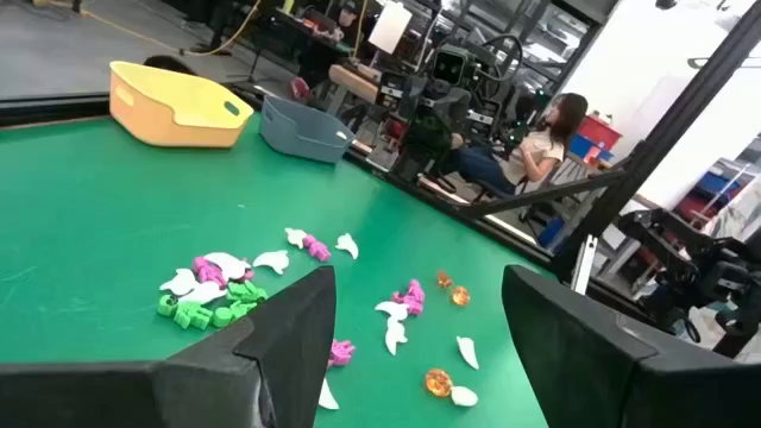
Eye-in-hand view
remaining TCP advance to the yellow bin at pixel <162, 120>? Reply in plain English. The fingertips would draw level with the yellow bin after a forward move of 34.9 centimeters.
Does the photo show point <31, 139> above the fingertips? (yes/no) Yes.
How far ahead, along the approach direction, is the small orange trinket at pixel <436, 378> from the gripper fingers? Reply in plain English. The remaining forward travel before the fingers are even with the small orange trinket at pixel <436, 378> is 17.3 centimeters.
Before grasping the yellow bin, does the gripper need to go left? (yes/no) Yes
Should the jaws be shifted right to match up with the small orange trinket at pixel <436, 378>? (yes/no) Yes
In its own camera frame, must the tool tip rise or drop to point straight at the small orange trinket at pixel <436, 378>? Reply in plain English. Pointing the TCP at the small orange trinket at pixel <436, 378> means moving it in the image down.
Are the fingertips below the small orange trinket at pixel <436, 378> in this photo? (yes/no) No.
